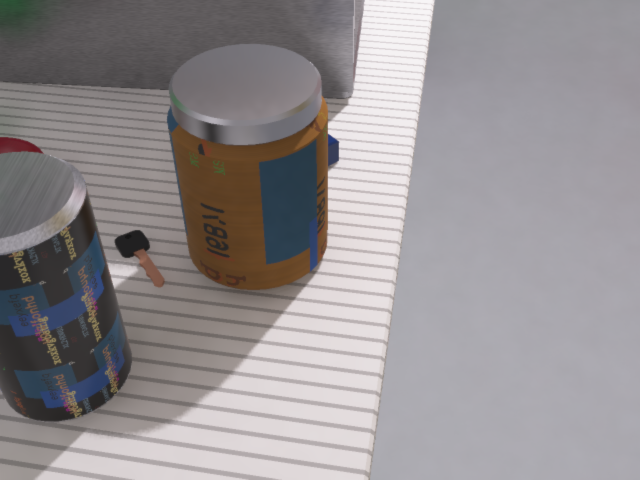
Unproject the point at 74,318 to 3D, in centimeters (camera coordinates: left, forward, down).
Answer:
(10.8, 33.4, 3.5)

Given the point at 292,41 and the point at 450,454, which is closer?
the point at 292,41

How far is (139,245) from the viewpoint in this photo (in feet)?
1.526

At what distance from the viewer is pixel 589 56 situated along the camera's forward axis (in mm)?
2100

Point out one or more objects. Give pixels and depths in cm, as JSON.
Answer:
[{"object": "laptop", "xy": [169, 38], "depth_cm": 55.7}, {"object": "key", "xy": [138, 249], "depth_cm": 46.2}]

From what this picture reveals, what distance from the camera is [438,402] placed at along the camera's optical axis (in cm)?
126.3

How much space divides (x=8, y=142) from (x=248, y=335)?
9.37 inches

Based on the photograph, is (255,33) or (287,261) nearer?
(287,261)

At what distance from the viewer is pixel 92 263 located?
33.2cm

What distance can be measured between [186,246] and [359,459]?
0.179m

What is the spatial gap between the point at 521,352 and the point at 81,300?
112.1 centimetres

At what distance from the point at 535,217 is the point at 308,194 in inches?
50.66

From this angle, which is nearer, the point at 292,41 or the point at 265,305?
the point at 265,305

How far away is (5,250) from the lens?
0.295m

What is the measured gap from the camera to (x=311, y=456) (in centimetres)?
36.2

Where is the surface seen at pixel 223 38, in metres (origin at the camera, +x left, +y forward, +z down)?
(0.070, 0.552, -0.147)

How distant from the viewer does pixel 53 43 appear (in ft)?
1.877

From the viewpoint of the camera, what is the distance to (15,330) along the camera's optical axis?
0.325 m
